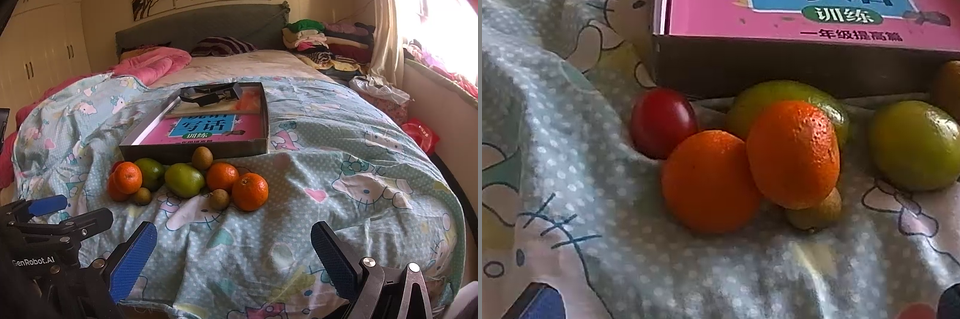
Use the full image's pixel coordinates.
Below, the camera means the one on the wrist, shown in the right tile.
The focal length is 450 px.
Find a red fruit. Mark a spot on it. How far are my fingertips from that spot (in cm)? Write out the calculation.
Where the fingertips would meet: at (754, 273), depth ≈ 13.1 cm
Red fruit: at (662, 123), depth ≈ 18.7 cm
Ahead = object depth - fingertip depth = 18.7 - 13.1 = 5.6 cm
Right of the fingertips ≈ -3.9 cm
Down from the fingertips ≈ -4.8 cm
Distance = sqrt(ahead^2 + right^2 + down^2) = sqrt(5.6^2 + (-3.9)^2 + (-4.8)^2) = 8.3 cm
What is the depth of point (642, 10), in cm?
24.6
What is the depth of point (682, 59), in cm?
19.5
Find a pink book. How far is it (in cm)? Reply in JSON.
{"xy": [819, 4], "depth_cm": 27.3}
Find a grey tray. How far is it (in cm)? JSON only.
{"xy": [855, 77], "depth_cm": 21.0}
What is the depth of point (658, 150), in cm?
18.7
